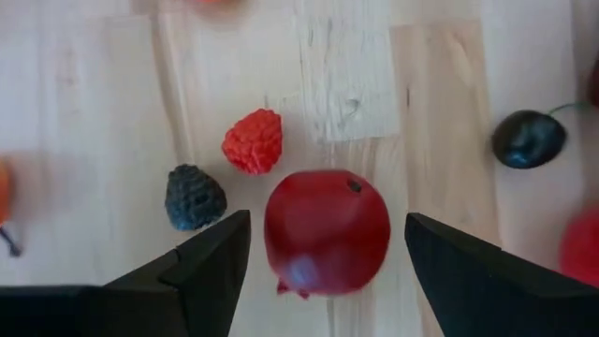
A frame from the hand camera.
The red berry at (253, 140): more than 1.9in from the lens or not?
Yes

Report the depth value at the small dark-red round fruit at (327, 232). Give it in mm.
95

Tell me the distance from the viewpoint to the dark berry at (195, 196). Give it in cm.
11.7

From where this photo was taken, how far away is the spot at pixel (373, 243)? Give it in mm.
99

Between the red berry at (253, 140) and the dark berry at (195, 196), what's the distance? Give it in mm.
31

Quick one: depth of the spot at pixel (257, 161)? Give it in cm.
11.4

